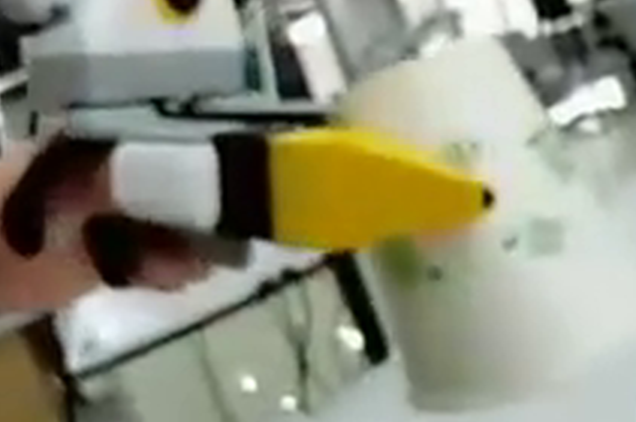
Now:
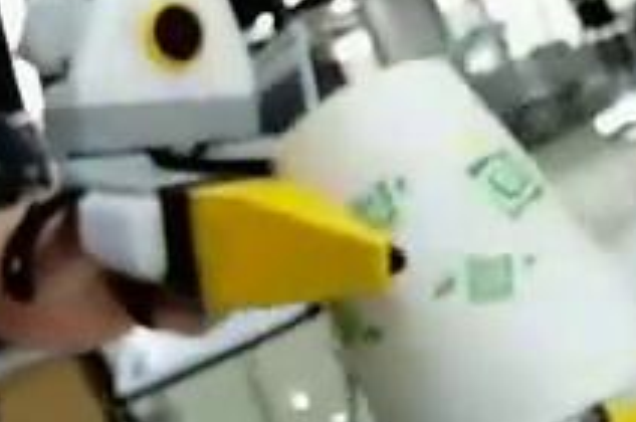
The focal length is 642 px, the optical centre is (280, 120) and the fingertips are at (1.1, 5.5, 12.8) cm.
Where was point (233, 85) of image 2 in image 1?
[226, 41]
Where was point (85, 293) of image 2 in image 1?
[70, 252]
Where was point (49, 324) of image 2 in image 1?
[28, 285]
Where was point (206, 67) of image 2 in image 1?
[204, 21]
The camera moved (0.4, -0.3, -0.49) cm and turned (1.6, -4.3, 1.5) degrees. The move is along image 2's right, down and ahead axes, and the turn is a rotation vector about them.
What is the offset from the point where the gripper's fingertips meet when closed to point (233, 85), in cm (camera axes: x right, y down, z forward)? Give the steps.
Match in image 1: (226, 41)
Lens distortion: too large to triangulate
Depth ≈ 24.2 cm
Right of the camera = (x - centre x) * depth / focal length = (233 - 280) * 24.2 / 642 = -1.8 cm
Down from the camera = (y - centre y) * depth / focal length = (85 - 120) * 24.2 / 642 = -1.3 cm
Offset = (right, down, depth) - fingertips = (-1.8, -1.3, 24.2) - (1.1, 5.5, 12.8) = (-2.9, -6.8, 11.4) cm
Between the fingers? no
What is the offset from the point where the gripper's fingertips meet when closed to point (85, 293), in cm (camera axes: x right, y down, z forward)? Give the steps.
Match in image 1: (70, 252)
Lens distortion: too large to triangulate
Depth ≈ 24.8 cm
Right of the camera ≈ -8.0 cm
Down from the camera ≈ 7.1 cm
Offset = (right, down, depth) - fingertips = (-8.0, 7.1, 24.8) - (1.1, 5.5, 12.8) = (-9.1, 1.6, 12.0) cm
Between the fingers? no
